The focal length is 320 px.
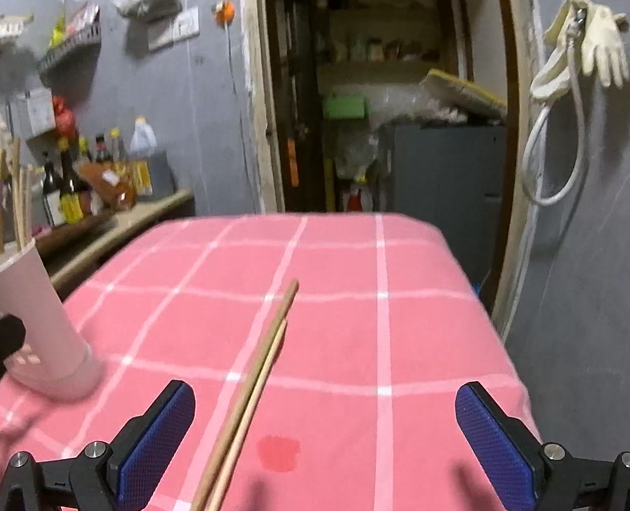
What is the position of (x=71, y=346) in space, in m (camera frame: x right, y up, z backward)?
(-0.201, -0.067, -0.193)

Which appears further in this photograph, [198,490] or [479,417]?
[198,490]

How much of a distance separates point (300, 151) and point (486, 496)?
1.496 metres

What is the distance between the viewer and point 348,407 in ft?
0.598

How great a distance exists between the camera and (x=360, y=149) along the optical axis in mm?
1924

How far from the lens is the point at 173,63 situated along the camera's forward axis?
0.709 metres

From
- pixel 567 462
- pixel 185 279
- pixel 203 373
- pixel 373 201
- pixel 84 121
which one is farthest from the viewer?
pixel 373 201

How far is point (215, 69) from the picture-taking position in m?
0.710

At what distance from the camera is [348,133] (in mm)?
1905

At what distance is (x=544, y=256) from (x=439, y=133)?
562 mm

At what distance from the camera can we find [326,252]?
0.369m

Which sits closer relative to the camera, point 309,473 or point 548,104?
point 309,473

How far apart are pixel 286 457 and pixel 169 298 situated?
21.7 cm

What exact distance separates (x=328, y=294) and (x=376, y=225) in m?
0.172

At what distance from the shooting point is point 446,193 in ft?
3.606

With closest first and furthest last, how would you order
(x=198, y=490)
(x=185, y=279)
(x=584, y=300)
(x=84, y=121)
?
(x=198, y=490)
(x=185, y=279)
(x=584, y=300)
(x=84, y=121)

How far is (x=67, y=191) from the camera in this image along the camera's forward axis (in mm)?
700

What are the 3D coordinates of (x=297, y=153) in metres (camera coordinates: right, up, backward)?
(-0.082, 0.486, -1.449)

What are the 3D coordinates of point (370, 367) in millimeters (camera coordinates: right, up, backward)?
(40, -78, -211)

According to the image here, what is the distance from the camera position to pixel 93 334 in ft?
0.858

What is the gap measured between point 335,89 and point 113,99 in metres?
1.431

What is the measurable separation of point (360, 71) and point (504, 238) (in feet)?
4.841

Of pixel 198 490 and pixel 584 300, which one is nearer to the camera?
pixel 198 490
